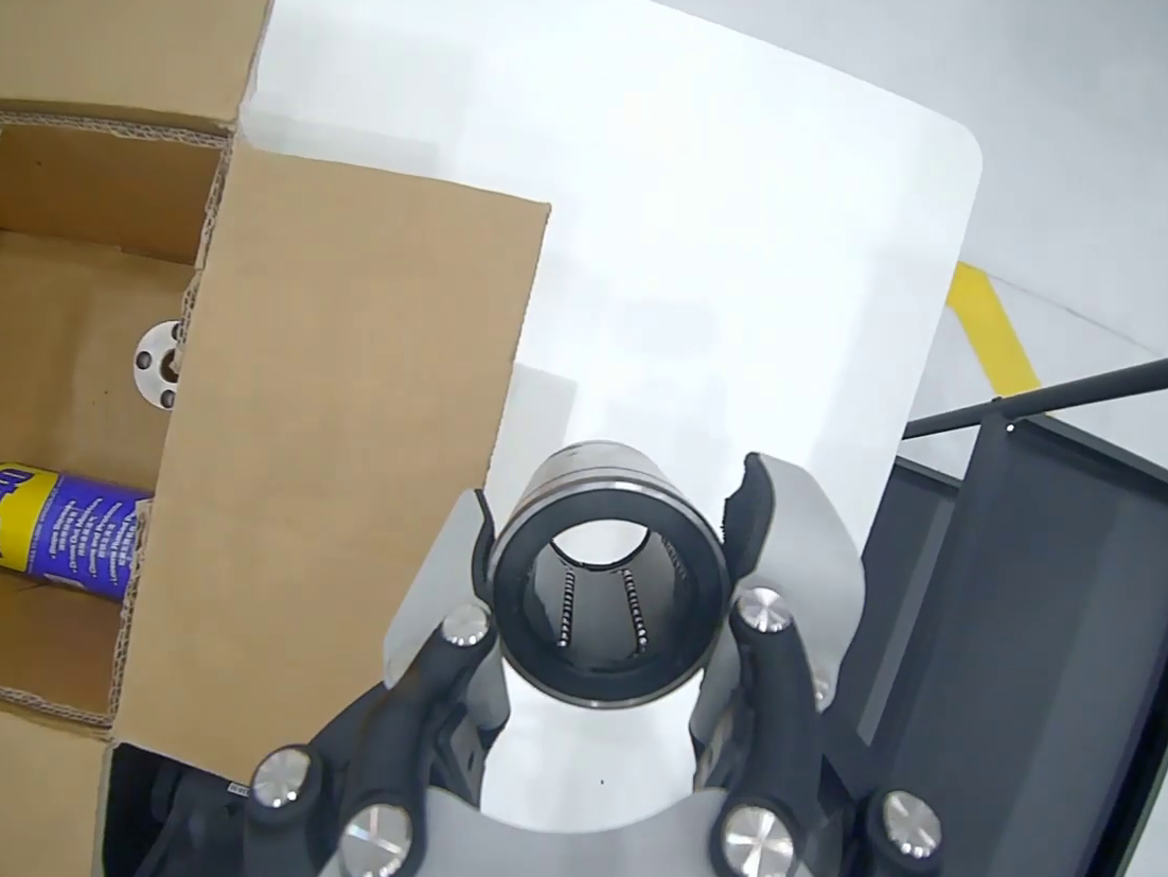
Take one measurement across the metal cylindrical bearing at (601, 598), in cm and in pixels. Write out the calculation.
Actual size ≈ 5.1 cm
Edge pixels: (552, 697), (663, 475)
Size in the image = √((663 − 552)² + (697 − 475)²) = 248 px
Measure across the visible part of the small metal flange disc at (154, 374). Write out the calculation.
Actual size ≈ 5.1 cm
Edge pixels: (153, 405), (158, 324)
Size in the image = √((158 − 153)² + (405 − 324)²) = 81 px
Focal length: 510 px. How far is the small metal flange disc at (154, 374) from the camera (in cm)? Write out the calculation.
Depth = focal length × actual size / size in the image = 510 × 5.1 / 81 = 32.1 cm
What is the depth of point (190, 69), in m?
0.176
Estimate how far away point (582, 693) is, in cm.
10.5
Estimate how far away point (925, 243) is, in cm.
34.5
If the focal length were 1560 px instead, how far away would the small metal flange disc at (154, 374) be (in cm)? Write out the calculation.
Depth = focal length × actual size / size in the image = 1560 × 5.1 / 81 = 98.2 cm
